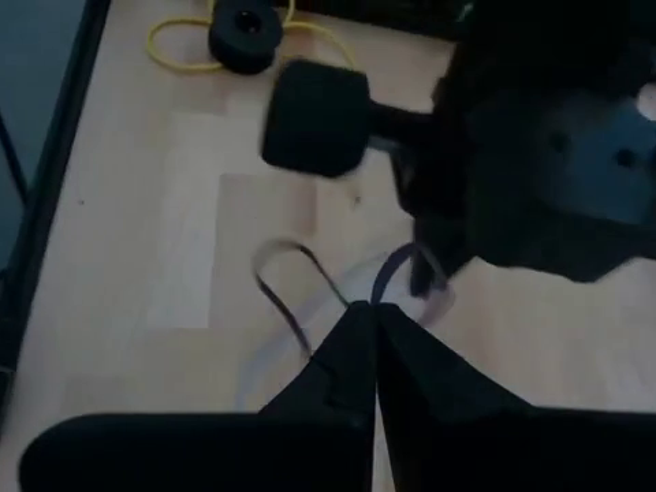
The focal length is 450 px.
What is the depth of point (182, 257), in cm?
34.4
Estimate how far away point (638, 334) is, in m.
0.422
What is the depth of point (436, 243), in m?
0.207
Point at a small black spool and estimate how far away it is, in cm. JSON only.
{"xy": [245, 36], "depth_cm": 40.8}
